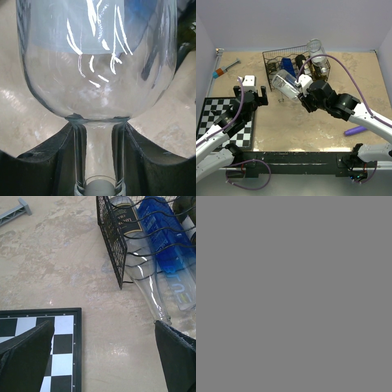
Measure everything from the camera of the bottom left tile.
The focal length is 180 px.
<question>left or right of the jaws: the blue bottle @ (173, 257)
A: right
B: left</question>
<answer>A: right</answer>
<question>How far ahead of the fingertips is the blue bottle @ (173, 257), measured along the gripper's pointing direction?
A: 178.2 cm
B: 87.0 cm
C: 20.8 cm
D: 42.5 cm</question>
<answer>C: 20.8 cm</answer>
